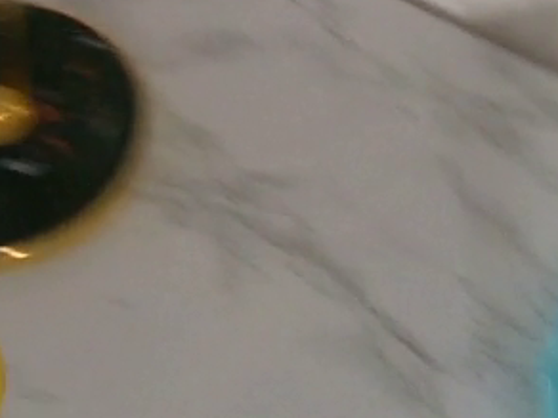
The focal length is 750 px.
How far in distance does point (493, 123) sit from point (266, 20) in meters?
0.16

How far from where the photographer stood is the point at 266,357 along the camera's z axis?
37.6 cm

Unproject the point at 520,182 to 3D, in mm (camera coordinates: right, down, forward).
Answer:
(151, -16, 455)

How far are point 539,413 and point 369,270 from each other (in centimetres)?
11.4

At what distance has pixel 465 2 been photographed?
0.50 m

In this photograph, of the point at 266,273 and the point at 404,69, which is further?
the point at 404,69

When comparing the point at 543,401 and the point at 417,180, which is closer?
the point at 543,401

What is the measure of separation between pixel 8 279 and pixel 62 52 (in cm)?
12.4

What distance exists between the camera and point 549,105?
1.605 ft

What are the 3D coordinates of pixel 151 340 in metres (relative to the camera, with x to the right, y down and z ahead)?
(-0.059, 0.061, 0.371)

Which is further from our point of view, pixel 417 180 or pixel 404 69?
pixel 404 69

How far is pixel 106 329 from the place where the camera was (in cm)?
36.9

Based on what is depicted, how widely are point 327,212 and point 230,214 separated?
0.05m

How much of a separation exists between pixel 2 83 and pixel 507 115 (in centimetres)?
30.3

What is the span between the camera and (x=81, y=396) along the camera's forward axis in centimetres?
35.4

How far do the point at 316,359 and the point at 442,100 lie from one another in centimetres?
19.3

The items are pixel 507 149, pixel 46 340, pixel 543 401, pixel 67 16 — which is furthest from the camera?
pixel 507 149

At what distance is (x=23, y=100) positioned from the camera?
1.294 ft

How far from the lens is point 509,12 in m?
0.49

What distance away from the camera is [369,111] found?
45.9 centimetres

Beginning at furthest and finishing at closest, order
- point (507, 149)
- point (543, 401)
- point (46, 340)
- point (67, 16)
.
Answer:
point (507, 149) → point (67, 16) → point (543, 401) → point (46, 340)

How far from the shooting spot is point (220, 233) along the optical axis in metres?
0.40

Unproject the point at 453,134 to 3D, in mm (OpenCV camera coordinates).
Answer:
(110, -47, 462)
